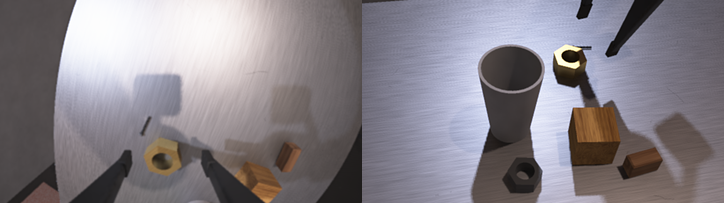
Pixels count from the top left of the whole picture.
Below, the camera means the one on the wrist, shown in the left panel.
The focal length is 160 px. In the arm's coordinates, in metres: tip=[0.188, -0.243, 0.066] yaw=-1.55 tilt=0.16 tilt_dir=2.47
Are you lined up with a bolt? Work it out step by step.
Bolt: at (145, 124)
Spot straight below the gripper: (171, 132)
Offset right in the image ~ -0.029 m
Offset up in the image ~ 0.011 m
Image right, in the arm's axes = (cos(yaw), sin(yaw)) = (cos(-1.55), sin(-1.55)) = (0.021, -1.000)
Image up, in the arm's axes = (-sin(yaw), cos(yaw)) = (1.000, 0.021)
Move = offset right * image right + offset up * image up = -0.029 * (0.021, -1.000) + 0.011 * (1.000, 0.021) = (0.010, 0.029) m
Target = tip + move = (0.188, -0.243) + (0.010, 0.029) = (0.198, -0.214) m
Distance to move = sqrt(0.010**2 + 0.029**2) = 0.031 m
Lined up (within 0.02 m)? 0.031 >= 0.02, so no
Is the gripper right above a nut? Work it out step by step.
Nut: at (160, 163)
Spot straight below the gripper: (171, 132)
Offset right in the image ~ -0.012 m
Offset up in the image ~ -0.040 m
Image right, in the arm's axes = (cos(yaw), sin(yaw)) = (cos(-1.55), sin(-1.55)) = (0.021, -1.000)
Image up, in the arm's axes = (-sin(yaw), cos(yaw)) = (1.000, 0.021)
Move = offset right * image right + offset up * image up = -0.012 * (0.021, -1.000) + (-0.040) * (1.000, 0.021) = (-0.040, 0.011) m
Target = tip + move = (0.188, -0.243) + (-0.040, 0.011) = (0.148, -0.232) m
Distance to move = sqrt((-0.040)**2 + 0.011**2) = 0.041 m
Lined up (within 0.02 m)? 0.041 >= 0.02, so no
